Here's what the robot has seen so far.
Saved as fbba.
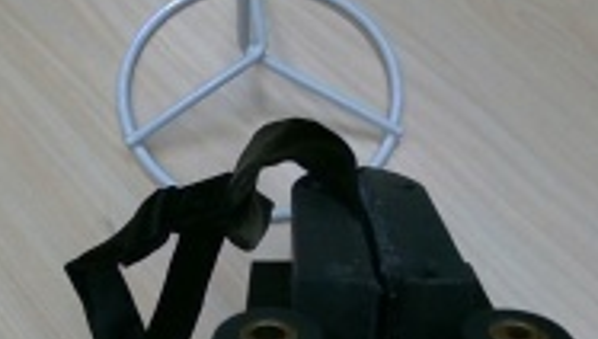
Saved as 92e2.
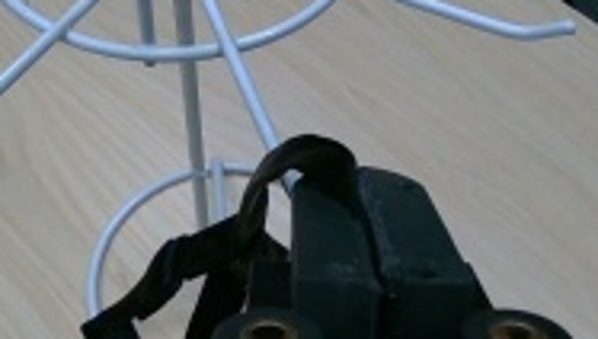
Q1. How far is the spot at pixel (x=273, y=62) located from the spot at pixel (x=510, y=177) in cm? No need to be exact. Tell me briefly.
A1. Straight line: 16 cm.

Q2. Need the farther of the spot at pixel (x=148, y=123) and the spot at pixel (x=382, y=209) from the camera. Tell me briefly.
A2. The spot at pixel (x=148, y=123) is further.

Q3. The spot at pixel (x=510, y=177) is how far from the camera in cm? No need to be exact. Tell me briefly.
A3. 40 cm, roughly.

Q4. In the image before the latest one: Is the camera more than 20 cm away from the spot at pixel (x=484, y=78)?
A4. yes

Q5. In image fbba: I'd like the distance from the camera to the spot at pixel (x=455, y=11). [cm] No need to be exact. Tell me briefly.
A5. It's 37 cm away.

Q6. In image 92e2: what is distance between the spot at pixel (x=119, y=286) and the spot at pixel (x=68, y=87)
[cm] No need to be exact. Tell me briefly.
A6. They're about 14 cm apart.

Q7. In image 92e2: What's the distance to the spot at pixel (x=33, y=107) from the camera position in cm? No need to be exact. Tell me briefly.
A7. The depth is 41 cm.

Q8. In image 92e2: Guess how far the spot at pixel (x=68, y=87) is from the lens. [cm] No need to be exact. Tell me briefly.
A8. 42 cm, roughly.

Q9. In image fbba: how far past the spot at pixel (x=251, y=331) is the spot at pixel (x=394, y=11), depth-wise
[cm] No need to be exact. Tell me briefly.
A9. Around 29 cm deeper.

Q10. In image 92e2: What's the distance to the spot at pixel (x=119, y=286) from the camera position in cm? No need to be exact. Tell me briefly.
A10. About 34 cm from the camera.

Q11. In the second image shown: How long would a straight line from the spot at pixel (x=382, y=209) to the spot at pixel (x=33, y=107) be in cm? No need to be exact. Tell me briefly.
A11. Estimated: 35 cm.

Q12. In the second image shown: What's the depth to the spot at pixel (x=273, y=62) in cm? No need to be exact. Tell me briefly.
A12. It's about 44 cm away.

